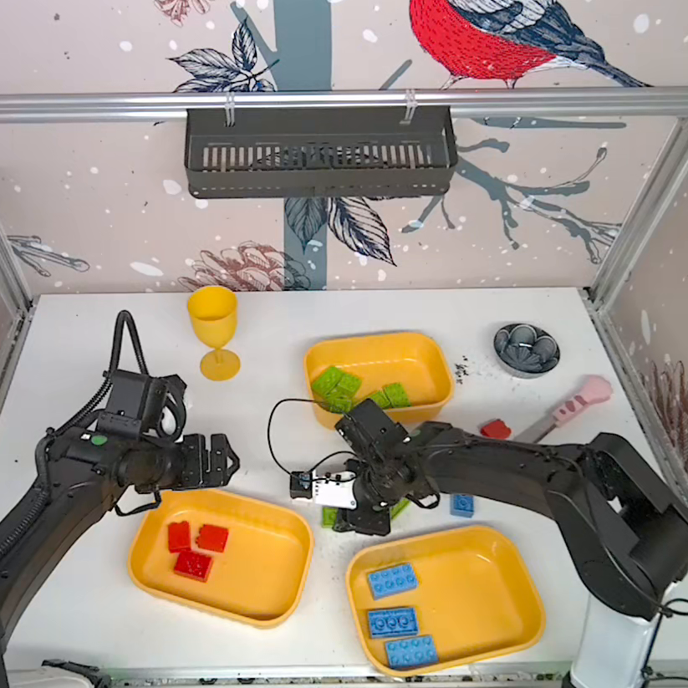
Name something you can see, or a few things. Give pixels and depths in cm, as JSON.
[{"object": "red lego brick", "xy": [209, 537], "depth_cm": 90.7}, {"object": "blue lego brick", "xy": [395, 621], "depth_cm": 81.2}, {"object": "small red lego brick", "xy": [177, 533], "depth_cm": 91.7}, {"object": "black hanging wire basket", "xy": [228, 155], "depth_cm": 97.2}, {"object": "yellow plastic goblet", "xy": [212, 310], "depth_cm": 105.6}, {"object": "dark grey round dish", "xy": [522, 348], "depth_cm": 113.3}]
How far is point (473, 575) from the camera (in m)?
0.862
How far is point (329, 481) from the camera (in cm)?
82.7
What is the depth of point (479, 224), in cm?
119.1
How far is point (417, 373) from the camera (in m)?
1.103
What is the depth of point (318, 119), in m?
0.961
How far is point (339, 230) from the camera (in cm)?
119.3
